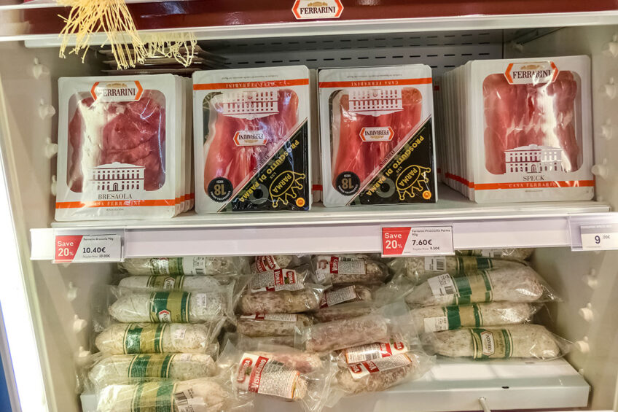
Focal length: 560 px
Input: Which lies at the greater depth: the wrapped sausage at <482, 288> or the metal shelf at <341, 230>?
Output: The wrapped sausage.
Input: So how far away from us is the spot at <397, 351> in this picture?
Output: 96.3 centimetres.
